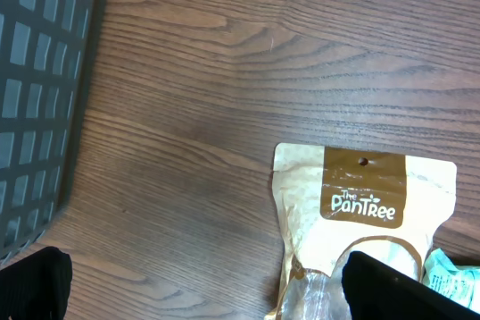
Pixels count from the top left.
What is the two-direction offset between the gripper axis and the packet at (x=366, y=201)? right: 139 mm, down: 67 mm
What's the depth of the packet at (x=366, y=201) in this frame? 246 mm
